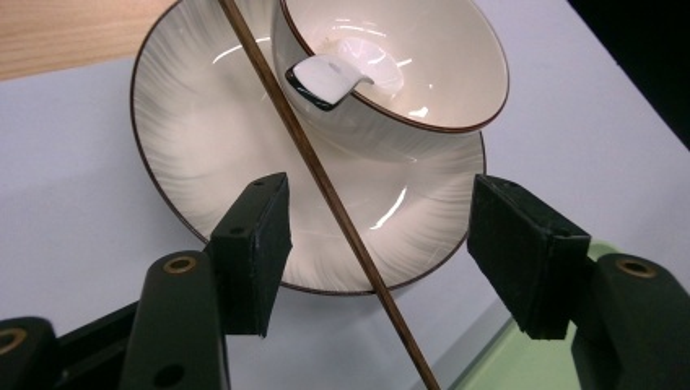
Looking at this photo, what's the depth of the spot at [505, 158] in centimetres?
25.8 centimetres
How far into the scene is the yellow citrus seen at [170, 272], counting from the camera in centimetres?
not found
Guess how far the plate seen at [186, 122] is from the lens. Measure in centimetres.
17.1 centimetres
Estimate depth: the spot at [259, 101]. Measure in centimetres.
19.5 centimetres
